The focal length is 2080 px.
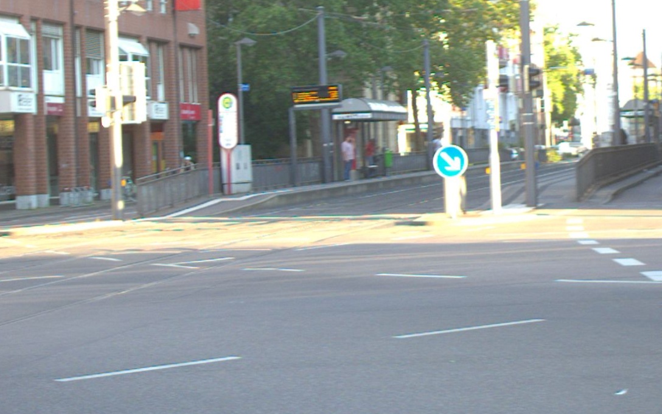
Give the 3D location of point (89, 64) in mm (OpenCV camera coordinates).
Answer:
(-8769, -5141, 75702)

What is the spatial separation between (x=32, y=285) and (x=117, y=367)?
36.4 ft

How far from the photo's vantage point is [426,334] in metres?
16.6

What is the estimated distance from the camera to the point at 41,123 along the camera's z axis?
233ft

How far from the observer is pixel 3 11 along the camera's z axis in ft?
220

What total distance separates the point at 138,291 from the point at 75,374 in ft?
30.5

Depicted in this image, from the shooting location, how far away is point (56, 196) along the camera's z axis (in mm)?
72572

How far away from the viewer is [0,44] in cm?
6704

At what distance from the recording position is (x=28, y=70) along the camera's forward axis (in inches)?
2668

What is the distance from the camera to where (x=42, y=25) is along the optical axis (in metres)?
70.9

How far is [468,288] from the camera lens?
72.6ft

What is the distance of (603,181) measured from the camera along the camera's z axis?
5122 centimetres

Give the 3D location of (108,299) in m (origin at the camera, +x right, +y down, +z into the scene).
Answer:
(-2.47, 1.01, 23.13)

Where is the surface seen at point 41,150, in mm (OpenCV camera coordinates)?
(-9880, -1915, 71016)
